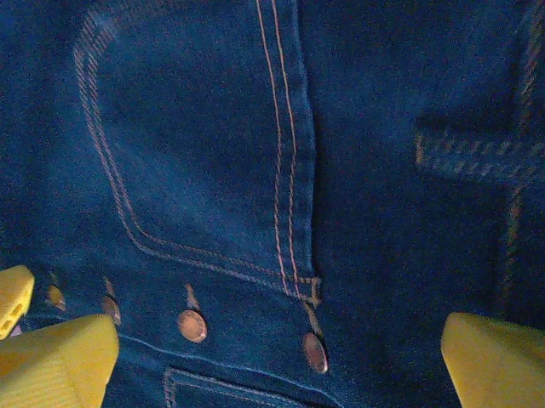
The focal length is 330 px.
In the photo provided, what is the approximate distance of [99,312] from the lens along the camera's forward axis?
0.226 metres

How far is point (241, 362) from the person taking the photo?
0.536 ft

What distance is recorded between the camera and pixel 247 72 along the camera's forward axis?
129mm

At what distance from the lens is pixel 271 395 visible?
0.158 metres

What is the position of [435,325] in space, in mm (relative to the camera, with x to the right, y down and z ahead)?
(55, 40, 112)

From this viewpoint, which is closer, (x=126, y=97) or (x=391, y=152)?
(x=391, y=152)

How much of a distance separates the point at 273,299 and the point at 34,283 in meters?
0.231

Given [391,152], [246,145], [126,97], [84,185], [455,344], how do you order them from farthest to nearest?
[84,185] → [126,97] → [246,145] → [391,152] → [455,344]

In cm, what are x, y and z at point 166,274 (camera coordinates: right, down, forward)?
(-5.8, 3.6, 18.0)

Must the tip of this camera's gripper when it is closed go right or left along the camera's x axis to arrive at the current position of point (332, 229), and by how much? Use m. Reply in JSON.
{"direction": "right", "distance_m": 0.021}

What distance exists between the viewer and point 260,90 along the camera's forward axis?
12.8 centimetres

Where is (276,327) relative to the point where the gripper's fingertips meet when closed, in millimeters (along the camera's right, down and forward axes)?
(0, 19, 55)

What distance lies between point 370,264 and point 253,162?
0.200 feet

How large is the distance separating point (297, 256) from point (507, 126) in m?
0.081

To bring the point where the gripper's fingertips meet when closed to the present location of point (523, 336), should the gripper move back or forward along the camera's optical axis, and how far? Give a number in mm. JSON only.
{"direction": "back", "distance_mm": 19}

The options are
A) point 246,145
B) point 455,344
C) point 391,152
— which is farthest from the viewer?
point 246,145

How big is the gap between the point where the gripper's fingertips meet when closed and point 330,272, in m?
0.043

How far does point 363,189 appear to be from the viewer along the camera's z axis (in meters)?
0.116

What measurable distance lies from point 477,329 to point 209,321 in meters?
0.125

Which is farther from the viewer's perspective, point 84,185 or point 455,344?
point 84,185

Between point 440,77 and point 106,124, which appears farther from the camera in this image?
point 106,124

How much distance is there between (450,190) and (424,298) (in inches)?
1.50

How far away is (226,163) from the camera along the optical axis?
14.6 centimetres

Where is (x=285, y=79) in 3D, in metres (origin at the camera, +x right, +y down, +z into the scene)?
(0.004, -0.046, 0.120)

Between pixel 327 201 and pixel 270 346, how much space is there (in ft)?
0.245

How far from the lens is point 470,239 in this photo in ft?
0.333

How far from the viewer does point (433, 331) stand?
113mm
